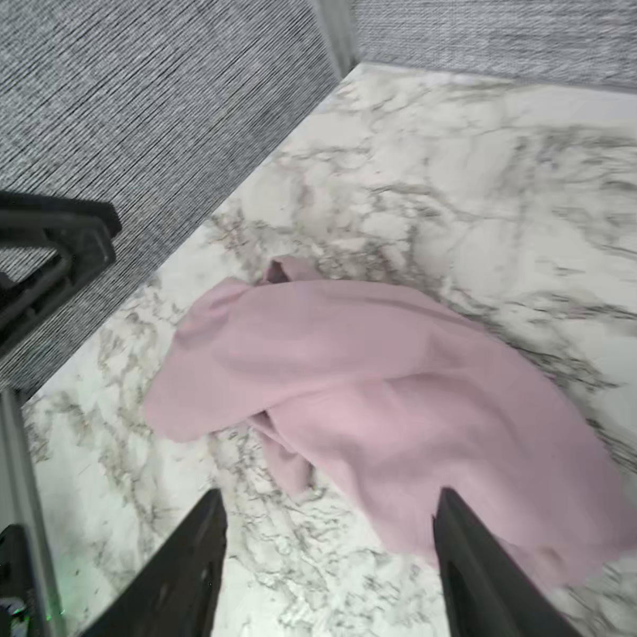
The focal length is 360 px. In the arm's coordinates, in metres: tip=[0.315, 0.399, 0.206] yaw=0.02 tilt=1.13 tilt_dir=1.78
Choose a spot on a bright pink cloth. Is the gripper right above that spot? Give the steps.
Bright pink cloth: at (377, 390)
Where the gripper would land: (432, 553)
Gap right in the picture ≈ -0.022 m
Gap up in the picture ≈ 0.099 m
Picture right, in the arm's axes = (cos(yaw), sin(yaw)) = (cos(0.02), sin(0.02)) = (1.000, 0.020)
Picture up, in the arm's axes = (-sin(yaw), cos(yaw)) = (-0.020, 1.000)
Move = gap right × picture right + gap up × picture up = -0.022 × (1.000, 0.020) + 0.099 × (-0.020, 1.000) = (-0.024, 0.099) m
New position = tip + move = (0.315, 0.399) + (-0.024, 0.099) = (0.291, 0.498) m
Distance to move = √((-0.024)² + 0.099²) = 0.102 m
Lined up (within 0.02 m)? 0.102 ≥ 0.02, so no
